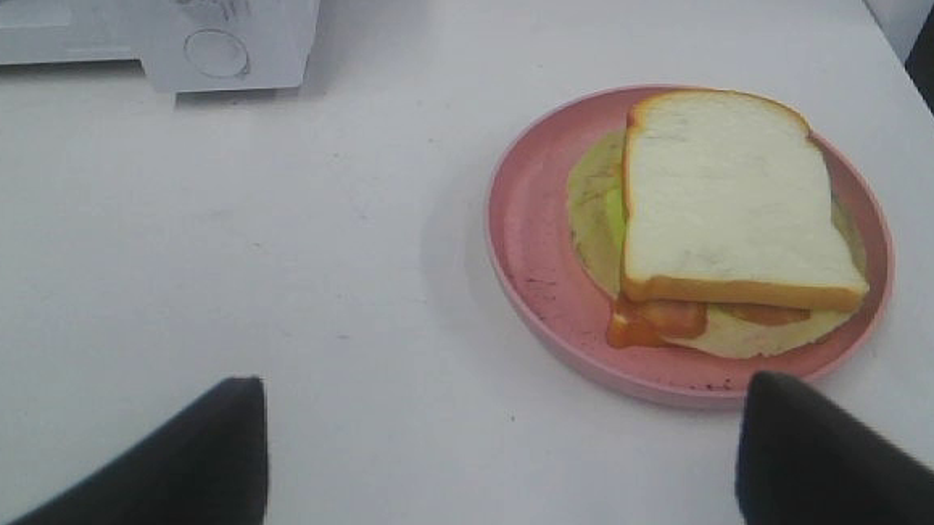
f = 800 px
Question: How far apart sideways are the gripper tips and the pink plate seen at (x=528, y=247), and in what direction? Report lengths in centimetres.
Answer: 2 to the right

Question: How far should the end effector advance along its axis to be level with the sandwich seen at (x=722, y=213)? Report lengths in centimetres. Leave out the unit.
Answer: 27

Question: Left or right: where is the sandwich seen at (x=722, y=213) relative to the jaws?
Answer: right

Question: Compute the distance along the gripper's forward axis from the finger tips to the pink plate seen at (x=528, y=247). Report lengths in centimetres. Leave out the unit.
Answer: 31

